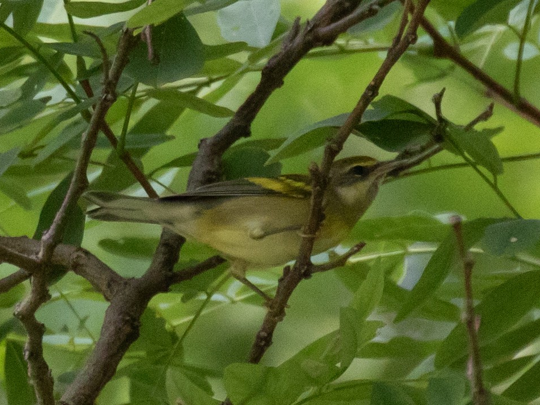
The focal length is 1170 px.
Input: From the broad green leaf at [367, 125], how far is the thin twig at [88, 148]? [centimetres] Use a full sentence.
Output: Between the broad green leaf at [367, 125] and the thin twig at [88, 148], the distance is 9.1cm.
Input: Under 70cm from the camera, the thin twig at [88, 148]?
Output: Yes
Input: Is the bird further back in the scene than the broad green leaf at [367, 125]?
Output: Yes
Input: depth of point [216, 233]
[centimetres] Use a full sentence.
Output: The estimated depth of point [216, 233] from the camera is 46.2cm.
